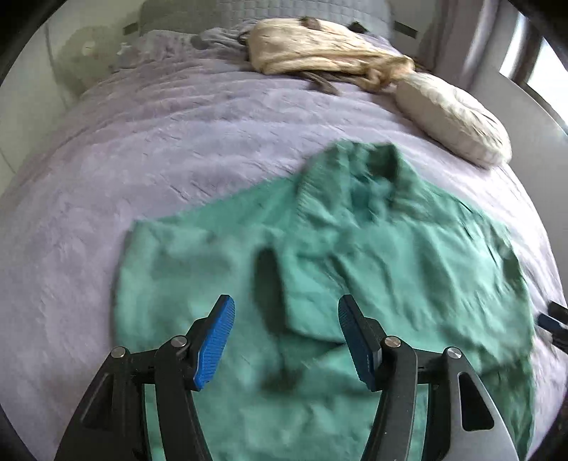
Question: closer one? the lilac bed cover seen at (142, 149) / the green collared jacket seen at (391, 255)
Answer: the green collared jacket

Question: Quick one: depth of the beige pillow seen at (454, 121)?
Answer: 31.9 centimeters

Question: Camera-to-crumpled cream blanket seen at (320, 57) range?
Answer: 40.3 centimeters

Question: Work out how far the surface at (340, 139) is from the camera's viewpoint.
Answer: 30.0 centimeters

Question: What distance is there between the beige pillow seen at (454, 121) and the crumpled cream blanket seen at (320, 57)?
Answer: 35.8 centimeters

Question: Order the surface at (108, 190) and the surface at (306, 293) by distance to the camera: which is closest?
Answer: the surface at (306, 293)

